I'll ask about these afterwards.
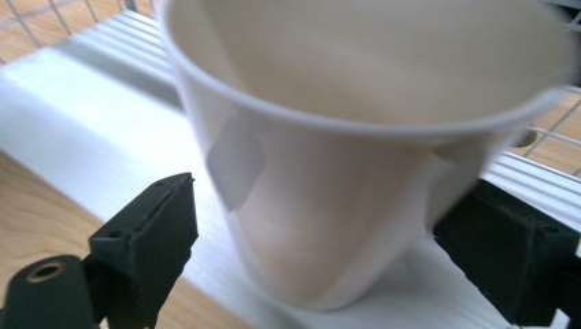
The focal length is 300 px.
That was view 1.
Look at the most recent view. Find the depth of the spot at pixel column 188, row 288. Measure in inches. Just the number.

5.3

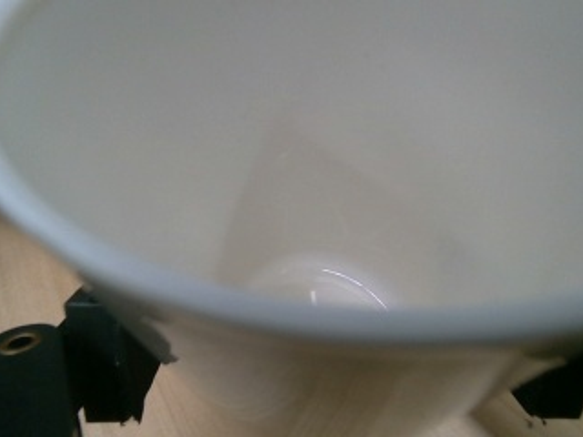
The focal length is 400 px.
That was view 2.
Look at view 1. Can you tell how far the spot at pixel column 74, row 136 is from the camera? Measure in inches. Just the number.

6.7

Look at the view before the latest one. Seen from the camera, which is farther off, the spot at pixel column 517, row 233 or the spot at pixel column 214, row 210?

spot at pixel column 214, row 210

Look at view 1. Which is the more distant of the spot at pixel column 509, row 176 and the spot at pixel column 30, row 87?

spot at pixel column 30, row 87

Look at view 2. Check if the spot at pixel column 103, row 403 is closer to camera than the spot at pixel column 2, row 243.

Yes

